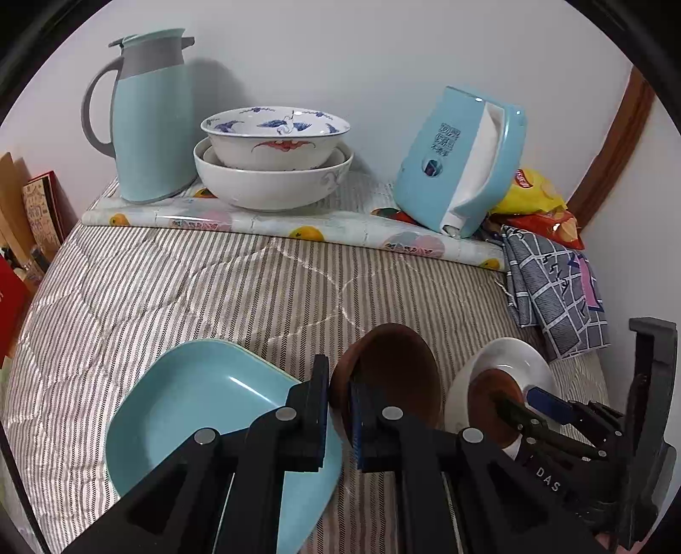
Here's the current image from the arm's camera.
<question>What's the as-the-crow-flies distance from the tilted blue tissue box located at (459, 165) to the surface at (293, 400), in cm? If it isn't there, say "n/a".</question>
<answer>~30 cm.</answer>
<question>Let me know the depth of the pale blue jug. Answer in cm. If it isn't there, say "n/a".</question>
<answer>~20 cm.</answer>
<question>For this image, determine the depth of the surface at (379, 275). Answer in cm.</question>
<answer>~28 cm.</answer>
<question>At which pixel can you see the blue plate, and how far away, in cm? If it isn't there, say "n/a".</question>
<answer>(205, 410), 16 cm</answer>
<question>Checking: how far is the brown dish located at (387, 375) from the surface at (136, 414), in cm? If it isn't there, say "n/a".</question>
<answer>~17 cm.</answer>
